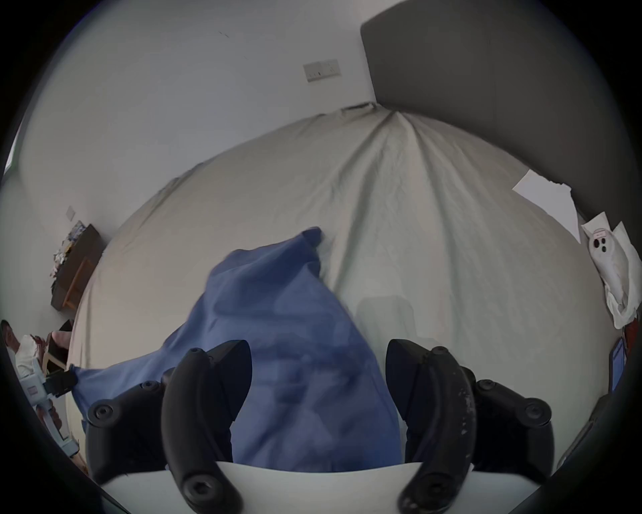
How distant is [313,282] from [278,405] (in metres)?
0.12

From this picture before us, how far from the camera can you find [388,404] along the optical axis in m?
0.11

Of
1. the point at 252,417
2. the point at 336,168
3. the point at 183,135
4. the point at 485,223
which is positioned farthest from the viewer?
the point at 183,135

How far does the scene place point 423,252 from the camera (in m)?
0.18

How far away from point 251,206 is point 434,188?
0.32 meters

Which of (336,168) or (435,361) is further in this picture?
(336,168)

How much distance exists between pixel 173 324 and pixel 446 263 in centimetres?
35.5

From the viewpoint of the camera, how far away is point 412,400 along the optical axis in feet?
0.22

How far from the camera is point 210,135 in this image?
0.76m

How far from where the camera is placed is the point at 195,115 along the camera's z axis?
2.150 ft

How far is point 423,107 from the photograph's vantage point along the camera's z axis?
0.48m

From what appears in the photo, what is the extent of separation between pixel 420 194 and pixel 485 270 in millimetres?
141

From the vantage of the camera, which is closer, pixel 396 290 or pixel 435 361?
pixel 435 361

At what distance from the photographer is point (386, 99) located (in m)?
0.68

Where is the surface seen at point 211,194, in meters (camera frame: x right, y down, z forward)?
(-0.306, -0.176, 0.457)

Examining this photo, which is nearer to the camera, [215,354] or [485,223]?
[215,354]

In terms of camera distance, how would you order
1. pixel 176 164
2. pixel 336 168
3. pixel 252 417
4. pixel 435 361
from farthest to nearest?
pixel 176 164
pixel 336 168
pixel 252 417
pixel 435 361

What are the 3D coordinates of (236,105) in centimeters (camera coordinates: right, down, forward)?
(-42.8, -76.6, 69.1)

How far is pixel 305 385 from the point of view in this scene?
140mm

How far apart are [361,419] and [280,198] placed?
33.2cm

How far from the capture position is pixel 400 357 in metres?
0.09

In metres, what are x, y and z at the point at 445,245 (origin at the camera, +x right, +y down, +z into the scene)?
(0.138, -0.013, 0.181)

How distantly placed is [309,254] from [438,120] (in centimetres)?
67.3
